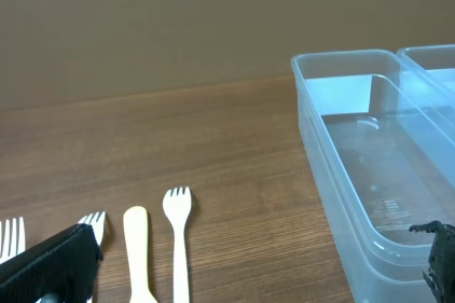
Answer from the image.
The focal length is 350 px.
### If the gripper and the thin white plastic utensil at (139, 249) were listed in the camera's left-to-right order, would the thin white plastic utensil at (139, 249) come last?
No

### In photo terms, if a rope tied to the container at (400, 176) is pulled rightwards, does the container at (400, 176) move away from the centre or toward the centre?
Away from the centre

